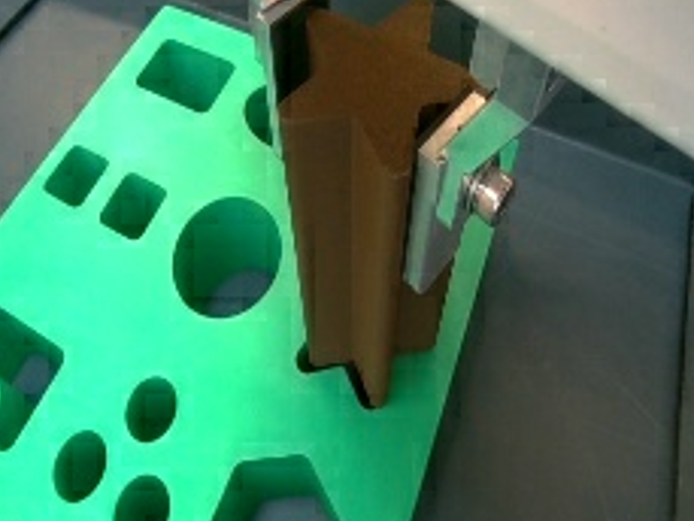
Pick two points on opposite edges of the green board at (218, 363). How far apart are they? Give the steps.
True size ≈ 22.7 cm
Edge pixels: (14, 204), (410, 513)
Size in pixels = √((410 − 14)² + (513 − 204)²) = 502 px
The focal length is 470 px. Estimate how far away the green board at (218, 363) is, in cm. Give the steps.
Distance = focal length × true size ÷ size in pixels = 470 × 22.7 ÷ 502 = 21.3 cm
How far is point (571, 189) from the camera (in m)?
0.29
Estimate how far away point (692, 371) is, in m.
0.23
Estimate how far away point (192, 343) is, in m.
0.21
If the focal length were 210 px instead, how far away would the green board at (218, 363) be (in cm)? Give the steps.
Distance = focal length × true size ÷ size in pixels = 210 × 22.7 ÷ 502 = 9.5 cm
